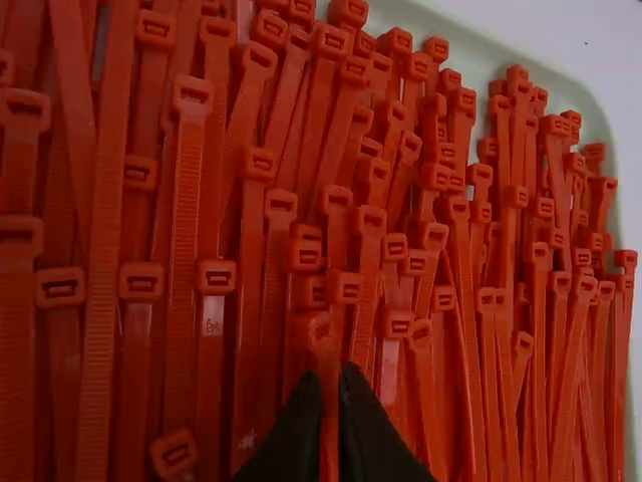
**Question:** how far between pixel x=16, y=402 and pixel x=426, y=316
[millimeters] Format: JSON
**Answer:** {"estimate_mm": 105}

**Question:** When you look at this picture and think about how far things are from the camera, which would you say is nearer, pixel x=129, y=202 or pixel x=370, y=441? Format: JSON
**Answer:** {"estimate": "pixel x=370, y=441"}

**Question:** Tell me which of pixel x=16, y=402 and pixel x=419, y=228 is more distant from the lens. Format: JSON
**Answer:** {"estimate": "pixel x=419, y=228"}

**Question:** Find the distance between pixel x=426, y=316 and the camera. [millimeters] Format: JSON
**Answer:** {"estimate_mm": 126}

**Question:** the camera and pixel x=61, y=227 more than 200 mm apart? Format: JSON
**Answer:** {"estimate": false}

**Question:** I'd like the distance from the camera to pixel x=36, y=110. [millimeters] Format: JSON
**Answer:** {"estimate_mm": 84}

